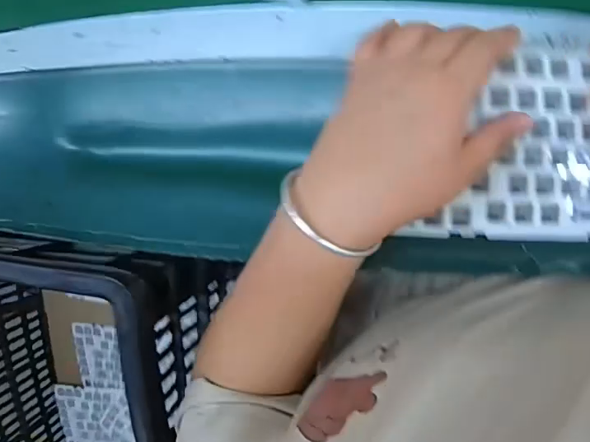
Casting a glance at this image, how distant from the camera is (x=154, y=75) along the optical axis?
0.369m

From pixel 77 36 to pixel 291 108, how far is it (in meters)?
0.207

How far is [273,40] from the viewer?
0.343m

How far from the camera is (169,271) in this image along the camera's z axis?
422 millimetres

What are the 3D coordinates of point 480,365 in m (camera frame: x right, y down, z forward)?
(0.090, 0.074, 0.233)

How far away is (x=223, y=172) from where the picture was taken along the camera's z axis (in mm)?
365

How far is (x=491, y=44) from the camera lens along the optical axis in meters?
0.255

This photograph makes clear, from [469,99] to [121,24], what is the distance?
284mm

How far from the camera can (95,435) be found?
77.7 cm

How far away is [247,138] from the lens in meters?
0.354

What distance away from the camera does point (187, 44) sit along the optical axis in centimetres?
35.9

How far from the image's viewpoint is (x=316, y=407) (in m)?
0.268

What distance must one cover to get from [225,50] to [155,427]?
288 mm

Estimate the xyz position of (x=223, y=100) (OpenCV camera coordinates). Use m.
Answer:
(-0.052, -0.086, 0.354)

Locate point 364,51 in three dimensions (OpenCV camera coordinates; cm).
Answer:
(3.9, -9.8, 27.9)
